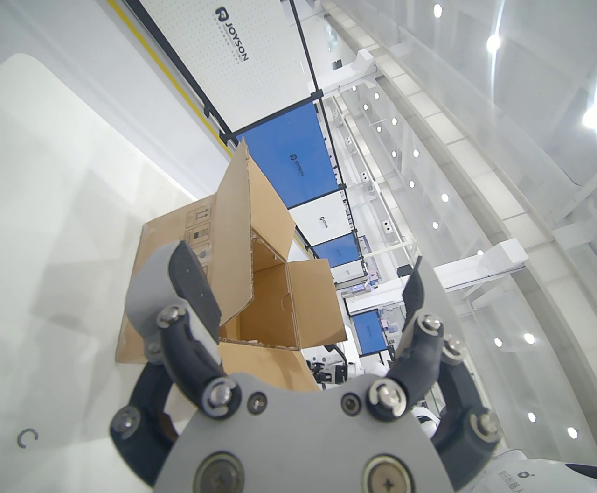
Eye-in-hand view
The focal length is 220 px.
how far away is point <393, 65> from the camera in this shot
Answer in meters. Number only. 6.32
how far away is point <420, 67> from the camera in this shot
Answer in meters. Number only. 5.82
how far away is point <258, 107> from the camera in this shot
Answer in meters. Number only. 2.24
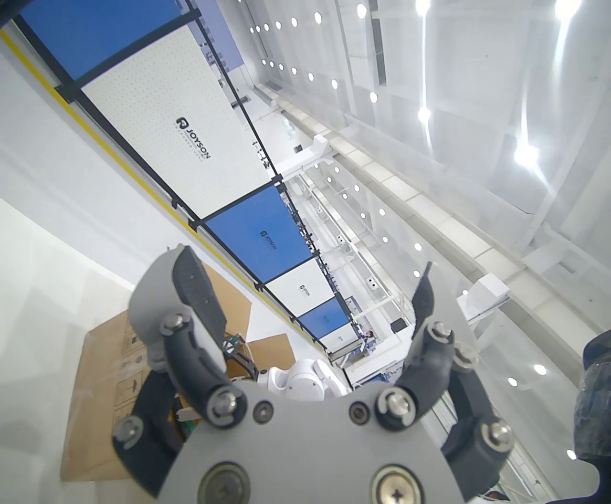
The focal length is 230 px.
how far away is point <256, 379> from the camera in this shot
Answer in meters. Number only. 0.44
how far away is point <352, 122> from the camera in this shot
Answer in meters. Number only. 7.27
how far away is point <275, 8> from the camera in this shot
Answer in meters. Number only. 7.01
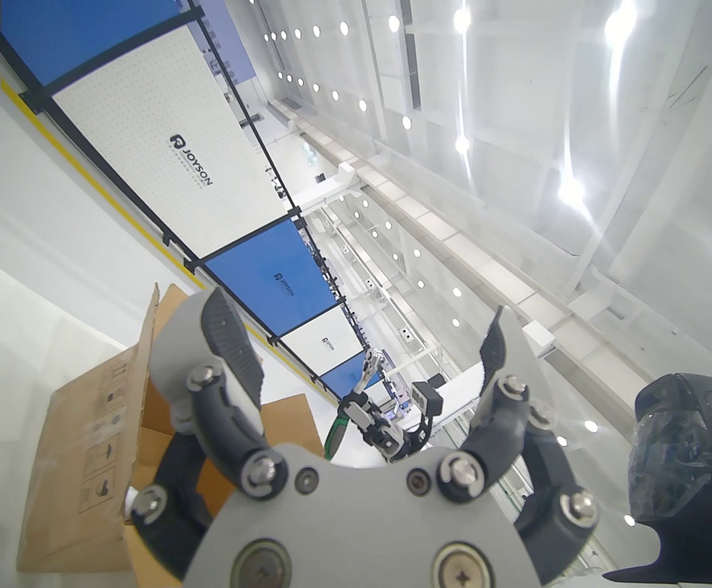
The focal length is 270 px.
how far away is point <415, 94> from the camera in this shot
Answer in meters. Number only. 5.67
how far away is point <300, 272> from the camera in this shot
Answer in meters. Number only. 3.04
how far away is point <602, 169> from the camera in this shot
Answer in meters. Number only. 3.67
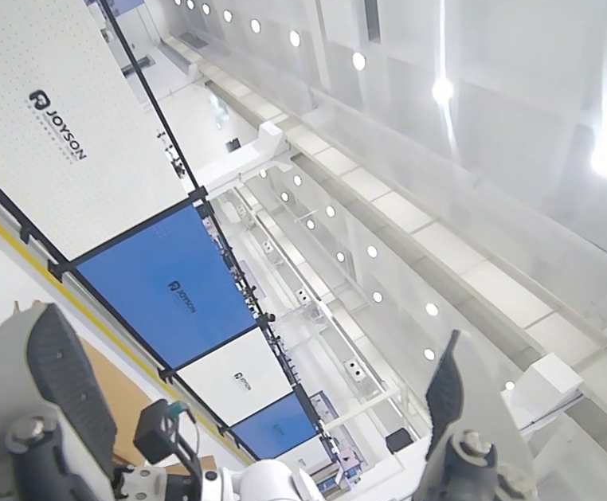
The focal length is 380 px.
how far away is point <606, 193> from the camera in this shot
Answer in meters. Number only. 4.72
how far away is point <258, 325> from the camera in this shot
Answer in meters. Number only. 3.56
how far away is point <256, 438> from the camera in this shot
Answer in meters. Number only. 4.58
